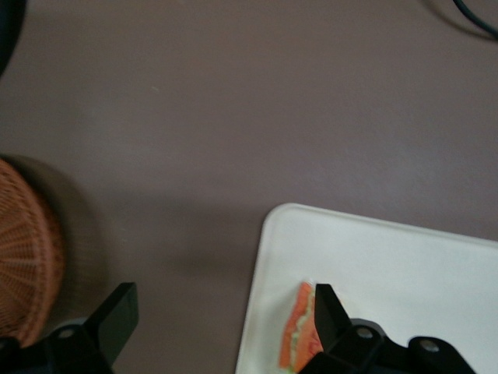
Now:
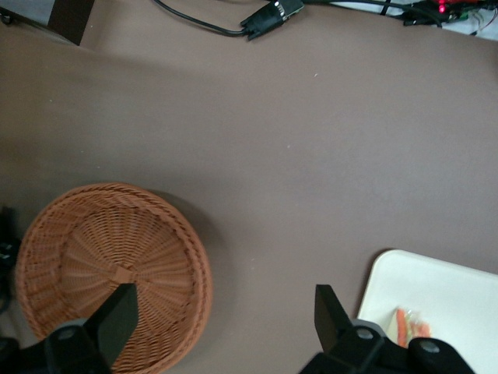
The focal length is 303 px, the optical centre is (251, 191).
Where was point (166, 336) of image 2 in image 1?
[20, 330]
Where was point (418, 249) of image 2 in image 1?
[323, 202]
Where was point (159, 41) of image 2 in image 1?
out of view
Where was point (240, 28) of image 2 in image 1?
out of view
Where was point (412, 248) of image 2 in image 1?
[316, 202]
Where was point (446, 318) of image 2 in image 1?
[368, 291]
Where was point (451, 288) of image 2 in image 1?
[371, 251]
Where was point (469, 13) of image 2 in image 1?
out of view
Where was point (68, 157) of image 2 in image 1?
out of view
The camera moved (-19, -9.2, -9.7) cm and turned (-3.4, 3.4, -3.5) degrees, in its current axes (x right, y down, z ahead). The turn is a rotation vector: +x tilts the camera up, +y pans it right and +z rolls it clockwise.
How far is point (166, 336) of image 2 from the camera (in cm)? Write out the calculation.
Same point in image 1: (20, 330)
Lens distortion: small
Corrected for the turn = (20, 330) rotated by (3.4, -3.4, 3.5) degrees = (-12, 300)
Disparity in x = -12 - 166 = -178 px
Pixels from centre = -12 - 251 = -263 px
Depth = (focal length * move right - pixels from centre * move ahead) / disparity = (303 * (-19) - (-263) * (-9.7)) / (-178) = (-5757 - 2551.1) / (-178) = -8308.1 / (-178) = 46.7 cm
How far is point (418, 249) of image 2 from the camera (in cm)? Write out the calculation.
Same point in image 1: (323, 202)
Lens distortion: small
Corrected for the turn = (323, 202) rotated by (3.4, -3.4, 3.5) degrees = (304, 188)
Disparity in x = 304 - 418 = -114 px
Pixels from centre = 304 - 251 = 53 px
Depth = (focal length * move right - pixels from centre * move ahead) / disparity = (303 * (-19) - 53 * (-9.7)) / (-114) = (-5757 - (-514.1)) / (-114) = -5242.9 / (-114) = 46.0 cm
